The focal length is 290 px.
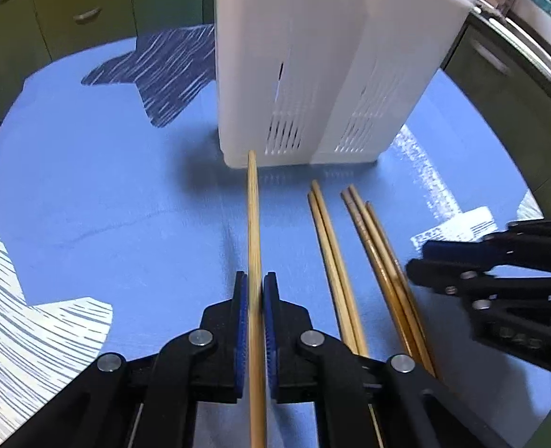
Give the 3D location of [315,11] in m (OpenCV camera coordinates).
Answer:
(0.020, -0.094, 0.104)

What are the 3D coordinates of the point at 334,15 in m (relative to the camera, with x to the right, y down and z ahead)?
(0.029, -0.095, 0.107)

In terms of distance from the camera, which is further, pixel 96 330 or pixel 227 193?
pixel 227 193

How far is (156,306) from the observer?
0.536 ft

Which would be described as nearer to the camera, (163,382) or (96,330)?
(163,382)

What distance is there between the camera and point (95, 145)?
0.683 ft

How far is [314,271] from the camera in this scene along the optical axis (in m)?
0.189

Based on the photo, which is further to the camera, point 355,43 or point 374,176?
point 374,176

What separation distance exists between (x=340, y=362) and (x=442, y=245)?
0.141m

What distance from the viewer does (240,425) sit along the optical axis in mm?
139

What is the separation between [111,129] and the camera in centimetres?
21.8

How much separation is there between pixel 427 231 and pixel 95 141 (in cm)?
29.0

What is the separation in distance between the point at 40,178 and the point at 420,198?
1.079ft

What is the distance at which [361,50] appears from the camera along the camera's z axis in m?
0.128

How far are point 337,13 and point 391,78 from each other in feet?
0.197

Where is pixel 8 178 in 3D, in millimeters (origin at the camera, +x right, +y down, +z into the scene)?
(-245, -39, 182)

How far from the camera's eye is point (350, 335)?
0.553 ft

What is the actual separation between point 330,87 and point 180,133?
5.19 inches

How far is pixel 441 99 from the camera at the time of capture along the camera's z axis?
312mm

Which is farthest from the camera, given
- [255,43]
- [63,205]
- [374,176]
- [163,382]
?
[374,176]

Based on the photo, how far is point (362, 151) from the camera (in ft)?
0.715

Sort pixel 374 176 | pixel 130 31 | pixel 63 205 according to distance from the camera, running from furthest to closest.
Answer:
pixel 130 31 → pixel 374 176 → pixel 63 205
